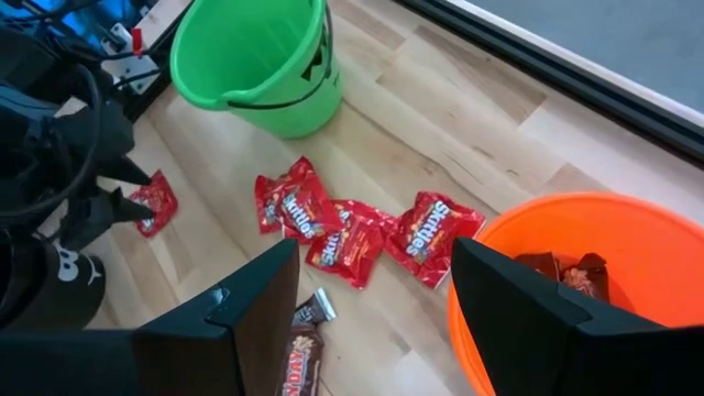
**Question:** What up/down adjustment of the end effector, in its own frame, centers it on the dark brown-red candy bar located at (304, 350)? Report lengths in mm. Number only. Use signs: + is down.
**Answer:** 194

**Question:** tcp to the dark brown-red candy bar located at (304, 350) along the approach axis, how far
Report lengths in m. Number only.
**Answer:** 0.162

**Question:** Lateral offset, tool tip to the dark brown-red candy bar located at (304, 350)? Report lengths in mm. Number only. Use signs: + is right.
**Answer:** -54

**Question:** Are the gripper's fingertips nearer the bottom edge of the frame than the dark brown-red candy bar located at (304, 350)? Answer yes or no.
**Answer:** no

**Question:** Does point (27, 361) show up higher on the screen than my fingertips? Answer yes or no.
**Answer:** no

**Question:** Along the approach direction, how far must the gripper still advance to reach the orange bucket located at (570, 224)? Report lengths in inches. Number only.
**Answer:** 4.6

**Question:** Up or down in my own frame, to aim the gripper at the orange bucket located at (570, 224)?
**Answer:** down

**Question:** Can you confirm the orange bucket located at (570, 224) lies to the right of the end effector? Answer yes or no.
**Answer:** yes

